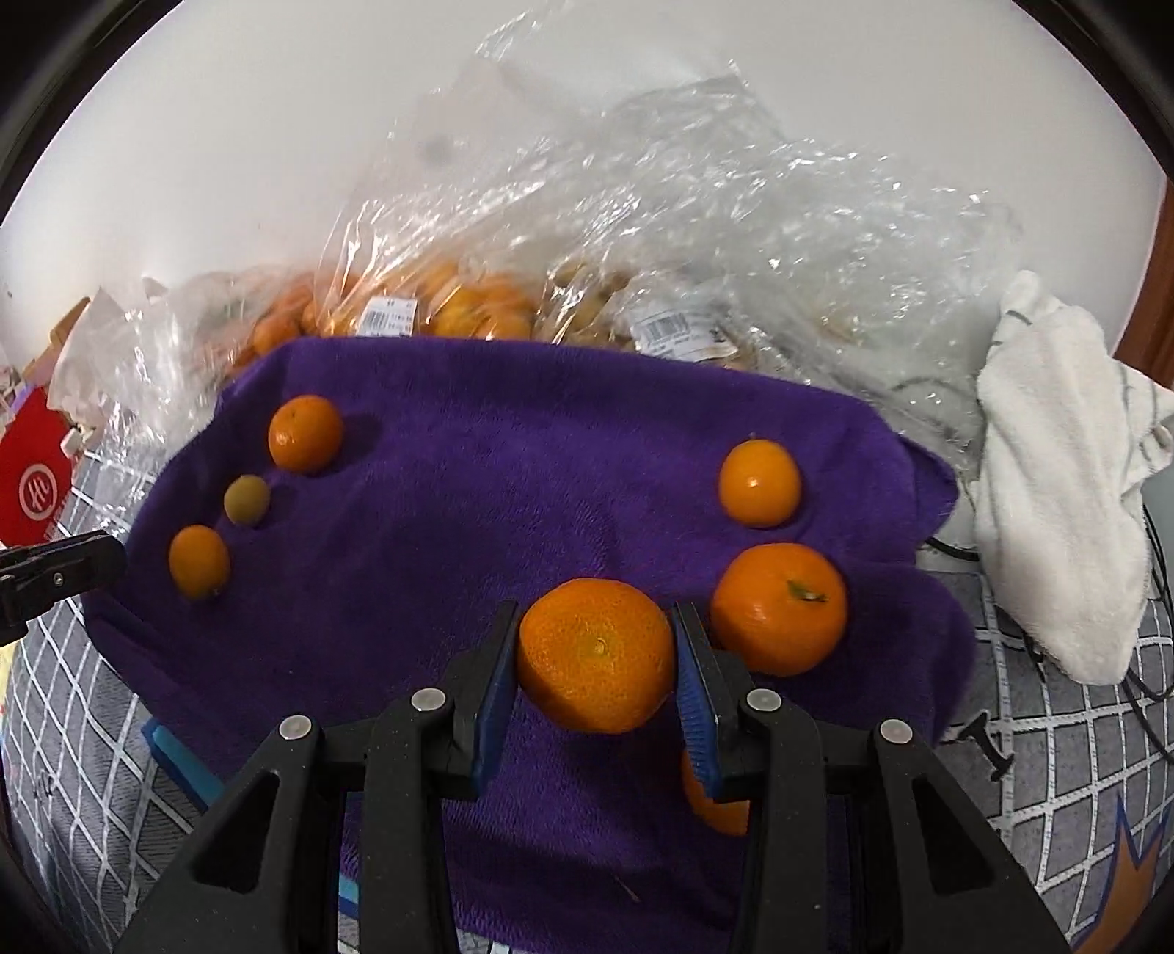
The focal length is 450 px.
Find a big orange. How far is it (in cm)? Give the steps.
Position in the image: (596, 660)
Endpoints: (517, 652), (674, 659)
Apparent size = √((674 − 517)² + (659 − 652)²) = 157 px
Real size ≈ 3.6 cm
Distance from the camera = focal length × real size / apparent size = 450 × 3.6 / 157 = 10.3 cm
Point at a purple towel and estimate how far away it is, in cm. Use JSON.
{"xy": [495, 472], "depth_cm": 19.1}
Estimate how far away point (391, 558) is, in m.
0.165
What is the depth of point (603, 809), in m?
0.110
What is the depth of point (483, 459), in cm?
19.6
